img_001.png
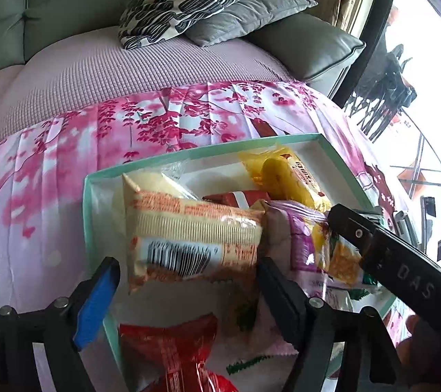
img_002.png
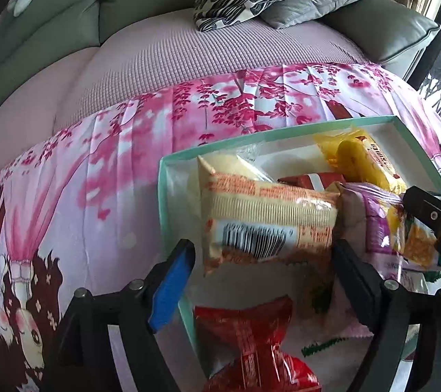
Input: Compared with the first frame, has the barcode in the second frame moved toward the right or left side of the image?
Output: right
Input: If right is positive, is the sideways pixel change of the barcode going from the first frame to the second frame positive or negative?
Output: positive
